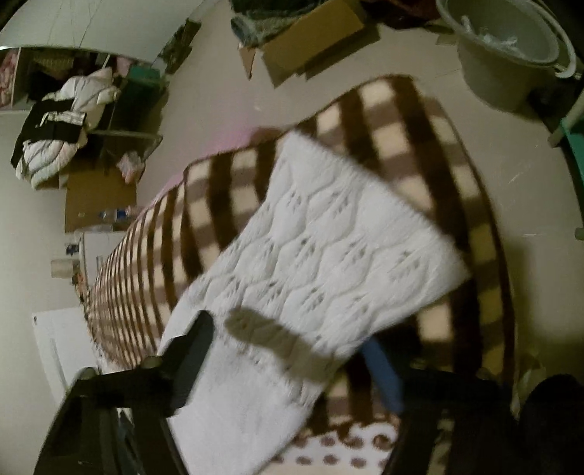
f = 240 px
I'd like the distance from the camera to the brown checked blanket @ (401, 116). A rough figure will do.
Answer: Close to 9 centimeters.
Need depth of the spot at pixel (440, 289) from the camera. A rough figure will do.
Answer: About 7 centimeters from the camera.
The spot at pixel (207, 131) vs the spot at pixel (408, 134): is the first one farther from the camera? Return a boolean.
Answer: True
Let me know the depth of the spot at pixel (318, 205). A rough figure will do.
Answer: I'd say 10 centimeters.
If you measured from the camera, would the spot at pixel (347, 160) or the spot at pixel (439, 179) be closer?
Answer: The spot at pixel (439, 179) is closest.
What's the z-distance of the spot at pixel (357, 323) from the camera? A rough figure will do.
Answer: Estimated at 9 centimeters.
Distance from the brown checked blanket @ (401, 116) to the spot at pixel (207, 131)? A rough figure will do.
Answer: They're about 92 centimeters apart.
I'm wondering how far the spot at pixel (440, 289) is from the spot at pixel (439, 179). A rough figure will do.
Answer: Best guess: 4 centimeters.
